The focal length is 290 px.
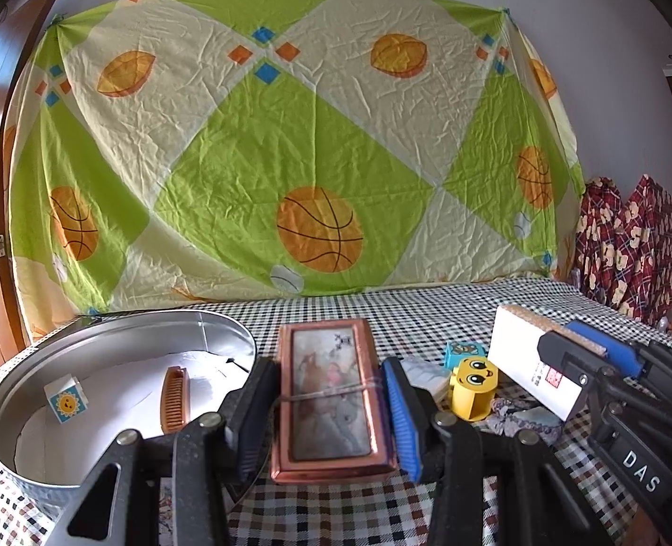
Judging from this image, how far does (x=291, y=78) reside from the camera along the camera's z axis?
0.439m

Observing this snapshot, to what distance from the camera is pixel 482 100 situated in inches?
20.19

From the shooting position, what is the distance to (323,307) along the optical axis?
1.615 ft

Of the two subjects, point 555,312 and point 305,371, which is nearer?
point 305,371

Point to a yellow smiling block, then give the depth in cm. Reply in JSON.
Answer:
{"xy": [472, 388], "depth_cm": 19.9}

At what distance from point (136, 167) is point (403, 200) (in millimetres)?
510

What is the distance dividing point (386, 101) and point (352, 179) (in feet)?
0.592

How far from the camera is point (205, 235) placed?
48.1cm

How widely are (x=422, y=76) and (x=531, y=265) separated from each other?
0.508m

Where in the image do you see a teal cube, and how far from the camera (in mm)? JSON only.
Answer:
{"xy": [463, 353], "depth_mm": 255}

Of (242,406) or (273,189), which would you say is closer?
(242,406)

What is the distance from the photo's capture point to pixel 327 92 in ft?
1.503

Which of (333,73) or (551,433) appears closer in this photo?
(551,433)

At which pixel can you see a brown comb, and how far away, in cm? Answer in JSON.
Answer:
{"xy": [174, 401], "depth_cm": 20.1}

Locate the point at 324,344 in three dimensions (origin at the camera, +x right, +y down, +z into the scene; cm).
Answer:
(-0.5, 3.0, 12.0)

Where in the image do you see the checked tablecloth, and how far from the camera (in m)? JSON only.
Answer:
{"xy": [336, 510], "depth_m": 0.128}

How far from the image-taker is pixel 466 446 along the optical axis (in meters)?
0.062

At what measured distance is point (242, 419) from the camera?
2.96 inches

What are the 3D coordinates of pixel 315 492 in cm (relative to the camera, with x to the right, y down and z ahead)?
(-1.2, 13.7, 14.2)

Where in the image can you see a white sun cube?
(66, 401)

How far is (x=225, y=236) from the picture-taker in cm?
48.7

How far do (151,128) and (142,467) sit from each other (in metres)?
0.555

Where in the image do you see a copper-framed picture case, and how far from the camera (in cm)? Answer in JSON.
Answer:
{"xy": [329, 393], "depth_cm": 10.1}
